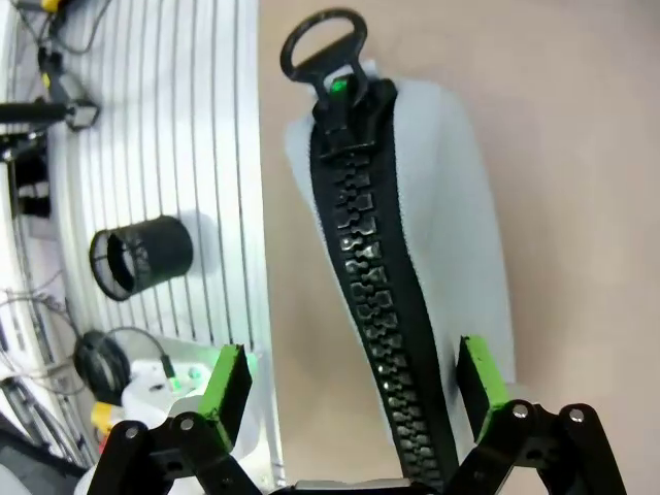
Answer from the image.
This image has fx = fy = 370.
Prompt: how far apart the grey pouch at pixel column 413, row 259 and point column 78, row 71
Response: 23.6 in.

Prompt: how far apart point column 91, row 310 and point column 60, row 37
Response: 18.8 in.

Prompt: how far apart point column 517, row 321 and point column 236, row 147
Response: 12.6 in.

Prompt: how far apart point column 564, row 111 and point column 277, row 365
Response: 9.5 in.

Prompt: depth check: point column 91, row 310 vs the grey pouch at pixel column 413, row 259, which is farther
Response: Point column 91, row 310.

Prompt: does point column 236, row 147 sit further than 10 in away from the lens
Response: Yes.

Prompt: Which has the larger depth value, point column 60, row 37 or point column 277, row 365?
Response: Point column 60, row 37.

